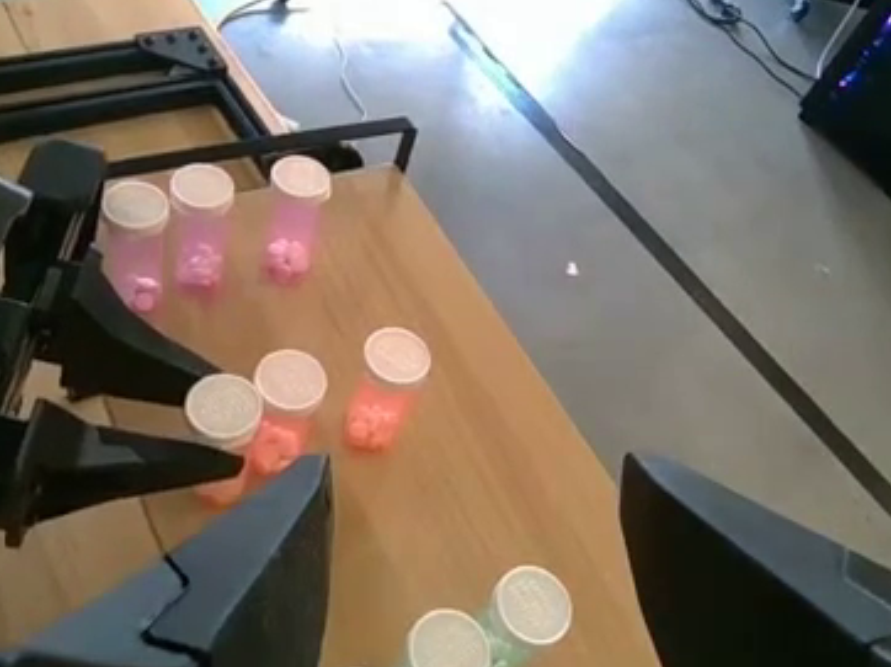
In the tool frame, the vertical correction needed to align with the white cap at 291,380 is 5.8cm down.
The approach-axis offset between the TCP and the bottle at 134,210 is 22.2cm.
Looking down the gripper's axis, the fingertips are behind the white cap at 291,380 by 17.4cm.
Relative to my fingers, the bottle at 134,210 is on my left.
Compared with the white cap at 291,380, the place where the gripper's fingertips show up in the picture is lower.
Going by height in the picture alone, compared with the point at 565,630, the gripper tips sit higher.
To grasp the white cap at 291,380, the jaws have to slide left.
